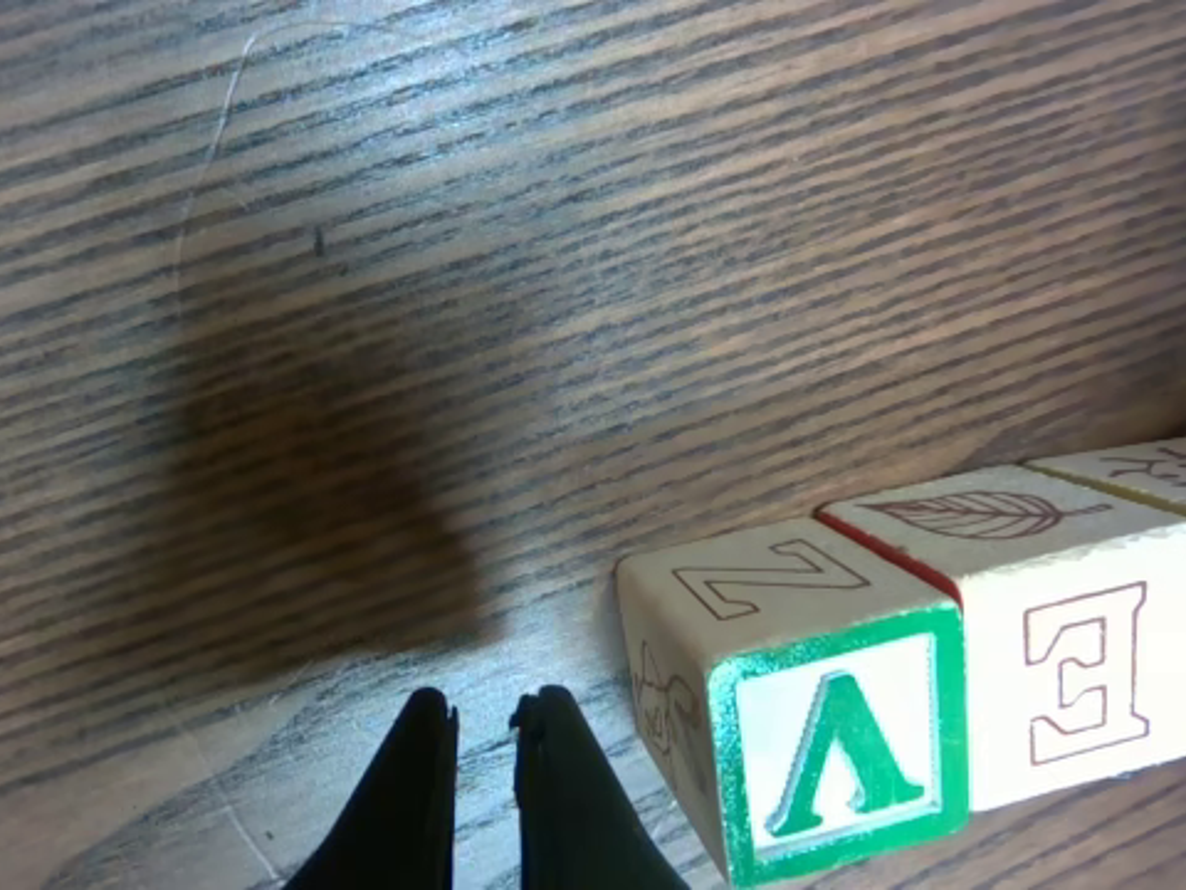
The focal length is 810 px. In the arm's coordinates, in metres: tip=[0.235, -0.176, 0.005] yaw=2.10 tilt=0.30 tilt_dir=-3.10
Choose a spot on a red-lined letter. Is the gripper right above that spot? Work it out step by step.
Red-lined letter: pixel (1080, 653)
Going straight down, the gripper lands at: (453, 666)
Offset right in the picture ≈ 0.066 m
Offset up in the picture ≈ 0.012 m
Picture right, in the arm's axes = (cos(yaw), sin(yaw)) = (cos(2.10), sin(2.10)) = (-0.505, 0.863)
Picture up, in the arm's axes = (-sin(yaw), cos(yaw)) = (-0.863, -0.505)
Move = offset right * picture right + offset up * picture up = 0.066 * (-0.505, 0.863) + 0.012 * (-0.863, -0.505) = (-0.044, 0.051) m
Target = tip + move = (0.235, -0.176) + (-0.044, 0.051) = (0.191, -0.125) m
Distance to move = sqrt((-0.044)^2 + 0.051^2) = 0.067 m
Lined up (within 0.02 m)? 0.067 >= 0.02, so no
